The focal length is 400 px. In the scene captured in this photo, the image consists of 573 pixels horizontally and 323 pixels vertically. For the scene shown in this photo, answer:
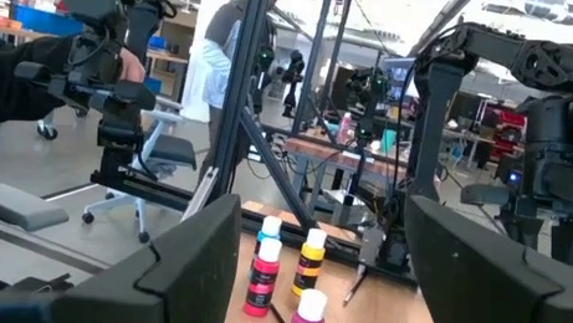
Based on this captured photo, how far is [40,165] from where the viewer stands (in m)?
3.219

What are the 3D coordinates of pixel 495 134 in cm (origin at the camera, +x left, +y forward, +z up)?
(-250.4, 478.8, 32.2)

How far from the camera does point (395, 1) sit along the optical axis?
479.1 cm

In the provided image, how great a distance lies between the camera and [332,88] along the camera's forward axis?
2.644 meters

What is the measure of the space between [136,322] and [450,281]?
6.3cm

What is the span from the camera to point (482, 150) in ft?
15.932

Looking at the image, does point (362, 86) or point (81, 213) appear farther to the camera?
point (81, 213)

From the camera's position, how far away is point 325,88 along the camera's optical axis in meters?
2.762

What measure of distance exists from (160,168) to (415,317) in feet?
6.826

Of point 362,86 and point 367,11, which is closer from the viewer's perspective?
point 362,86

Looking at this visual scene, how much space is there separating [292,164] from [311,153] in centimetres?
16.1

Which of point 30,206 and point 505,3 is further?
point 505,3

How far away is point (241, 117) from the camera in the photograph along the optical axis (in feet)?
2.513

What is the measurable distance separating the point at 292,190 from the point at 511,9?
16.778 ft

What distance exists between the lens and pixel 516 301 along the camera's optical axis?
64mm

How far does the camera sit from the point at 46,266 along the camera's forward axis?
1961 millimetres

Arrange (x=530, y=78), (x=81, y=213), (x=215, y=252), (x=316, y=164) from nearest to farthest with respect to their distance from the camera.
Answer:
1. (x=215, y=252)
2. (x=530, y=78)
3. (x=316, y=164)
4. (x=81, y=213)

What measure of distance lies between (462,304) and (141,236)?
259.9 centimetres

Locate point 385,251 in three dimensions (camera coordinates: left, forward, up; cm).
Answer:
(-18.3, 74.6, -16.5)

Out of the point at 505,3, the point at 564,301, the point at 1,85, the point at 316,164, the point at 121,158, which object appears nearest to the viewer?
the point at 564,301

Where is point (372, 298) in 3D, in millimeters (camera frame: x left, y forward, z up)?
(-137, 652, -219)

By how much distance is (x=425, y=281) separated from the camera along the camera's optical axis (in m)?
0.095

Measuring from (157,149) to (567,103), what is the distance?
2313mm
